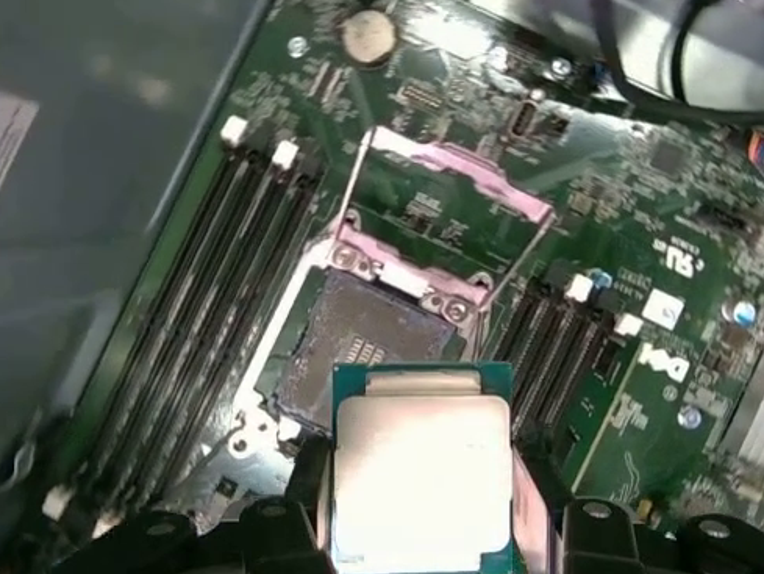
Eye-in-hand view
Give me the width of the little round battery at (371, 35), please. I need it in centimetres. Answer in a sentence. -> In reality, the little round battery at (371, 35) is 2.1 cm wide.
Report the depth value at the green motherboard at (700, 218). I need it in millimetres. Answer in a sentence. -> The green motherboard at (700, 218) is at a depth of 236 mm.
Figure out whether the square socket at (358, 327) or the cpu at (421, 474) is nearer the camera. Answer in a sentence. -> Comparing the cpu at (421, 474) with the square socket at (358, 327), the nearer to the camera is the cpu.
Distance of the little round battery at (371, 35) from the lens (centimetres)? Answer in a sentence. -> The distance between the lens and the little round battery at (371, 35) is 23.3 cm.
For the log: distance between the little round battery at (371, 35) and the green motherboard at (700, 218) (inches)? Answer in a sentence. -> The estimated distance from the green motherboard at (700, 218) to the little round battery at (371, 35) is 5.7 in.
